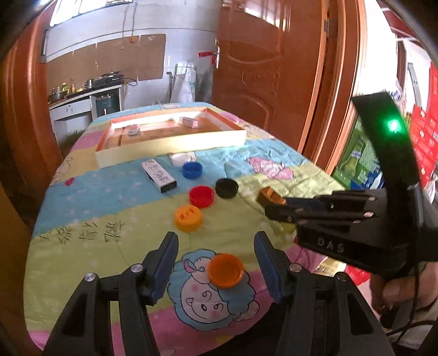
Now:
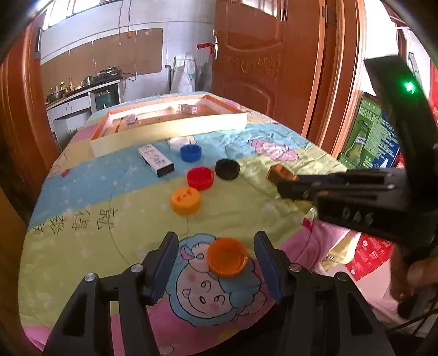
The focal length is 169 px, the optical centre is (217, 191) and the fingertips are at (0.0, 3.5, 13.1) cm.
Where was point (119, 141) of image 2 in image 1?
[122, 153]
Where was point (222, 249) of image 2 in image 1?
[221, 264]
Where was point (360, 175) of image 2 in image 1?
[342, 198]
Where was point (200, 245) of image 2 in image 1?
[201, 259]
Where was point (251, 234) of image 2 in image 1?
[247, 249]
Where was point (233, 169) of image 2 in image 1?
[231, 188]
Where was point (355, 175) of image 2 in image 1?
[338, 198]
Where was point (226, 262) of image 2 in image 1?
[225, 275]
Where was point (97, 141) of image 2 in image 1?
[101, 153]
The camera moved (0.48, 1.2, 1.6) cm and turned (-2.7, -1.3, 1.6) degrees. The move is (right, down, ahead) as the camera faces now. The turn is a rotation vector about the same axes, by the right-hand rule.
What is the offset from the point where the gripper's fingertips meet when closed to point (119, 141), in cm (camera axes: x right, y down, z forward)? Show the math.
Match in image 1: (122, 153)
Lens distortion: too large to triangulate
Depth ≈ 23.5 cm
Right of the camera ≈ -16.2 cm
Down from the camera ≈ -8.3 cm
From the fingertips = (right, down, depth) - fingertips = (-16.2, -8.3, 23.5) - (0.0, 3.5, 13.1) = (-16.2, -11.8, 10.4) cm
Would closing now pinch that exact spot? no
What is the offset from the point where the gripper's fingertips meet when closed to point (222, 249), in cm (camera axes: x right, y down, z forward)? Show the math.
Match in image 1: (221, 264)
Lens distortion: small
With the camera's turn undone = (221, 264) rotated by (2.7, 1.3, -1.6) degrees = (227, 255)
Shift in y = 255 - 249 = 6 px, too small to triangulate
Depth ≈ 12.3 cm
Right of the camera ≈ 0.4 cm
Down from the camera ≈ 4.4 cm
From the fingertips = (right, down, depth) - fingertips = (0.4, 4.4, 12.3) - (0.0, 3.5, 13.1) = (0.4, 0.9, -0.8) cm
Would closing now pinch that exact spot? yes
